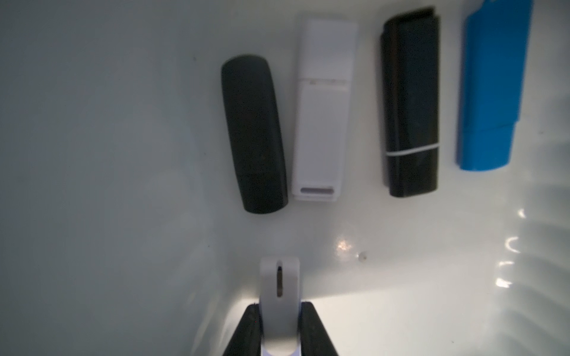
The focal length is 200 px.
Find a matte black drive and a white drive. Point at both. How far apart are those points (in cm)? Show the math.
Matte black drive: at (253, 135), depth ≈ 7.2 cm
White drive: at (320, 111), depth ≈ 7.2 cm
Offset across the image ≈ 2.6 cm
Depth offset = 7.2 - 7.2 = 0.0 cm
Total distance = sqrt(offset across the image^2 + depth offset^2) = sqrt(2.6^2 + 0.0^2) = 2.6 cm
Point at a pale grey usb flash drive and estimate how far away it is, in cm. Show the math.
Pixel: (278, 286)
Edges: (260, 305), (299, 305)
Size in the image = 299 - 260 = 39 px
Real size ≈ 1.6 cm
Depth = focal length * real size / size in the image = 200 * 1.6 / 39 = 8.2 cm
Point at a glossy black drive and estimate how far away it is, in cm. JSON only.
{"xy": [410, 105], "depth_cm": 7.1}
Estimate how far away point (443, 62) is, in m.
0.070
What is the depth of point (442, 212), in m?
0.088
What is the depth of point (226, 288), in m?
0.102
